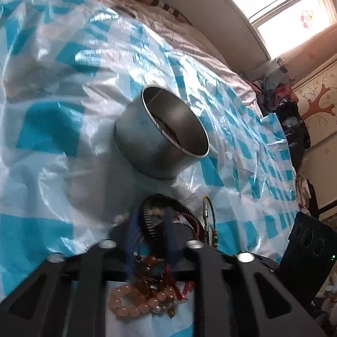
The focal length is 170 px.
Input: The point at (74, 100) — depth in metres? Number only.
Output: 0.140
Input: Estimate how far from the lens the point at (41, 81) is. Give it in metres. Number only.
Output: 0.119
Input: Depth to the point at (271, 284), please. Give it in metres. Number only.
Output: 0.050
Input: is the camera less than 2 m away from the point at (263, 135)
Output: yes
